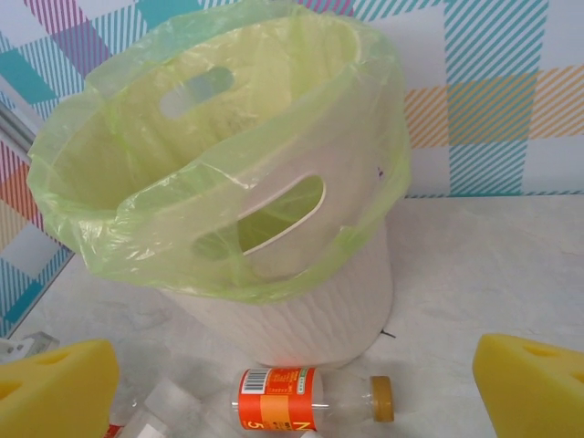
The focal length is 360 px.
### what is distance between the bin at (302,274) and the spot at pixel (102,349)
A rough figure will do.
16 cm

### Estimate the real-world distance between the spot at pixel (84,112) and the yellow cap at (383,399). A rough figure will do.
40 cm

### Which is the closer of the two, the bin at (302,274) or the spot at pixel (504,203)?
the bin at (302,274)

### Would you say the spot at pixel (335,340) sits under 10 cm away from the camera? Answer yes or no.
no

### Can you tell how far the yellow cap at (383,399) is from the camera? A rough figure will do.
33 cm

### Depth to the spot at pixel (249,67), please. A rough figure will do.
38 cm

